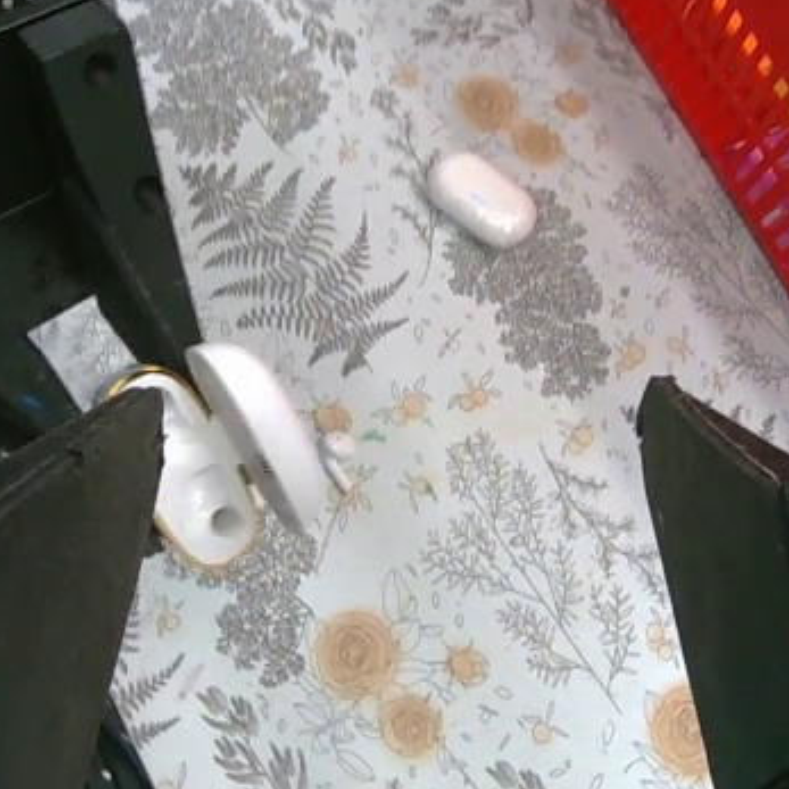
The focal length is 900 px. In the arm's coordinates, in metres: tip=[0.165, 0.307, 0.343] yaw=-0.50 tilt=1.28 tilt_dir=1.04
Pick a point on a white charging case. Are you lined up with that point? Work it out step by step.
White charging case: pixel (235, 435)
Spot straight below the gripper: (342, 586)
Offset right in the picture ≈ -0.034 m
Offset up in the picture ≈ 0.012 m
Picture right, in the arm's axes = (cos(yaw), sin(yaw)) = (cos(-0.50), sin(-0.50)) = (0.878, -0.479)
Picture up, in the arm's axes = (-sin(yaw), cos(yaw)) = (0.479, 0.878)
Move = offset right · picture right + offset up · picture up = -0.034 · (0.878, -0.479) + 0.012 · (0.479, 0.878) = (-0.024, 0.027) m
New position = tip + move = (0.165, 0.307) + (-0.024, 0.027) = (0.141, 0.334) m
Length of the move = √((-0.024)² + 0.027²) = 0.036 m
Lined up (within 0.02 m)? 0.036 ≥ 0.02, so no
